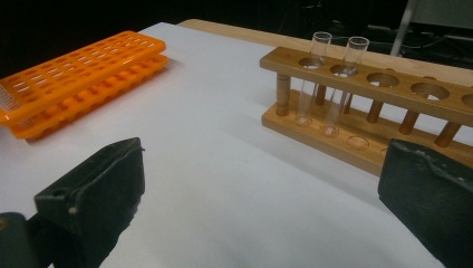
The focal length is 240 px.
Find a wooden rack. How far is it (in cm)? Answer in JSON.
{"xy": [434, 97], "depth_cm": 17.5}
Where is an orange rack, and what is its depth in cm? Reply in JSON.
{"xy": [52, 92], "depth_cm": 31.9}
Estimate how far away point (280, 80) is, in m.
0.246
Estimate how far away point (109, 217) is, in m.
0.067
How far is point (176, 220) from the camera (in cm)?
21.2
